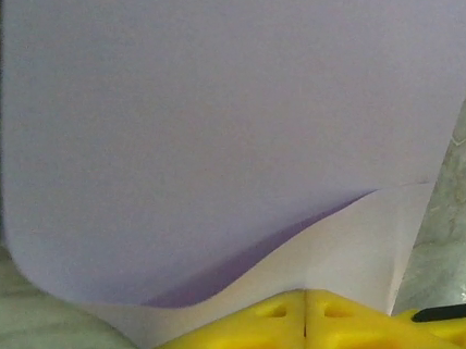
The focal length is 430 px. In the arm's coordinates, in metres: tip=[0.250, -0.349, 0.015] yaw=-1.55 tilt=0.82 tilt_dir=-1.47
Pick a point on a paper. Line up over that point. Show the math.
Paper: pixel (233, 63)
Going straight down, the gripper lands at: (296, 310)
Offset right in the image ≈ -0.014 m
Offset up in the image ≈ 0.056 m
Image right, in the arm's axes = (cos(yaw), sin(yaw)) = (cos(-1.55), sin(-1.55)) = (0.021, -1.000)
Image up, in the arm's axes = (-sin(yaw), cos(yaw)) = (1.000, 0.021)
Move = offset right · image right + offset up · image up = -0.014 · (0.021, -1.000) + 0.056 · (1.000, 0.021) = (0.056, 0.015) m
New position = tip + move = (0.250, -0.349) + (0.056, 0.015) = (0.306, -0.334) m
Length of the move = √(0.056² + 0.015²) = 0.058 m
Already lined up (within 0.02 m)? 0.058 ≥ 0.02, so no
